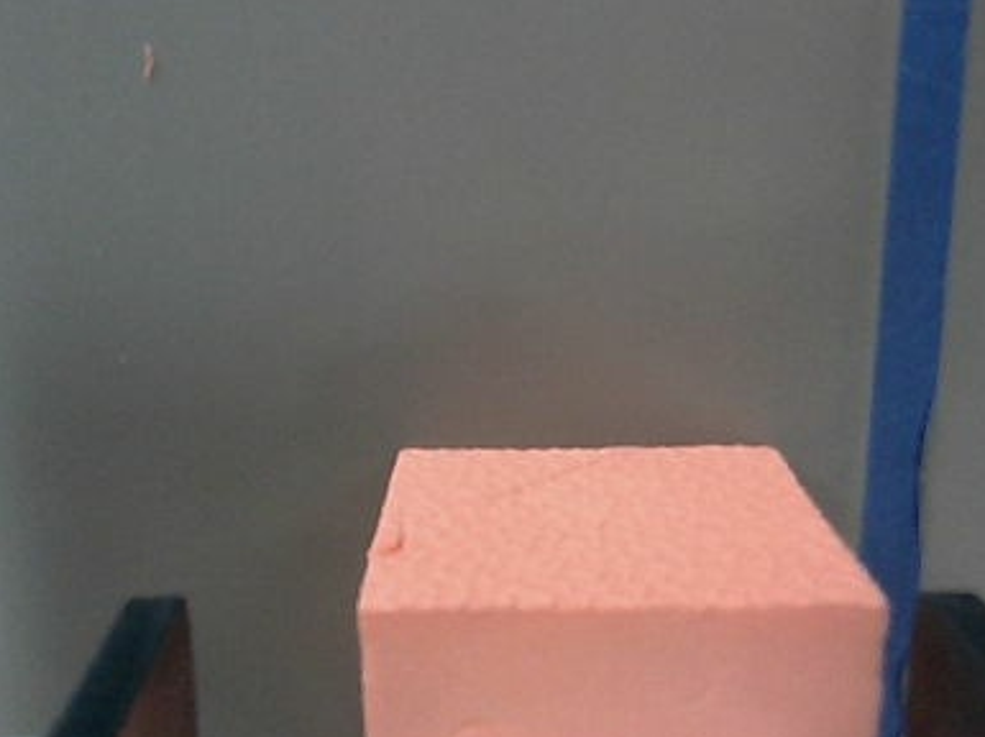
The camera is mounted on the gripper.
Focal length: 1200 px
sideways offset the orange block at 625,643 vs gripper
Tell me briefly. 0.7 cm right, approximately.
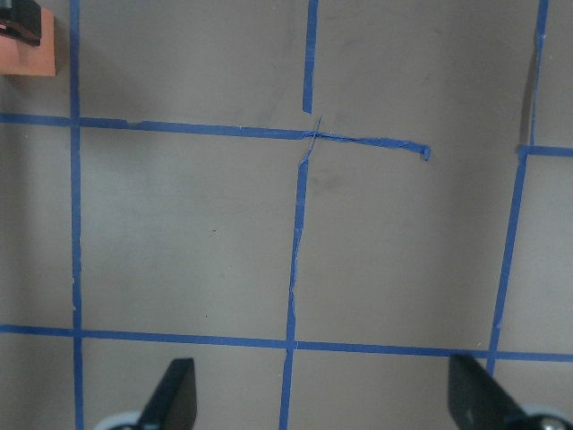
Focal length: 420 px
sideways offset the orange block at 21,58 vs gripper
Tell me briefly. 25.8 cm left, approximately.
